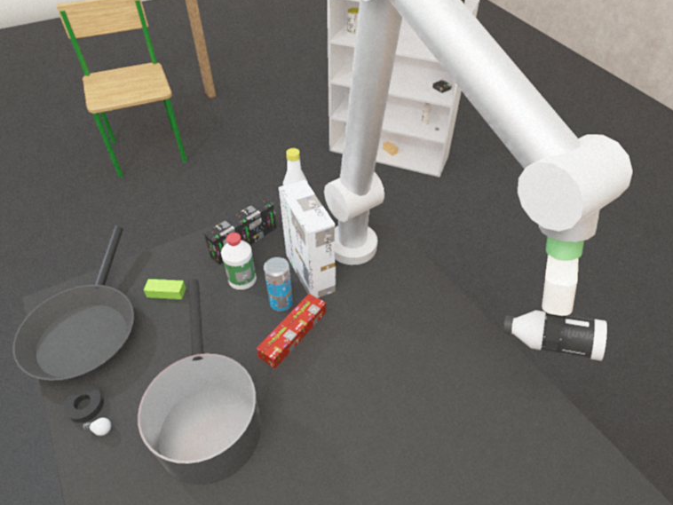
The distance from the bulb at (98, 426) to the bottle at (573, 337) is 0.845 m.
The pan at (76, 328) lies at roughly 1.092 m from the camera.
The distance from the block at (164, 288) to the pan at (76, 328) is 0.203 m.
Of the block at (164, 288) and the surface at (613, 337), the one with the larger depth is the surface at (613, 337).
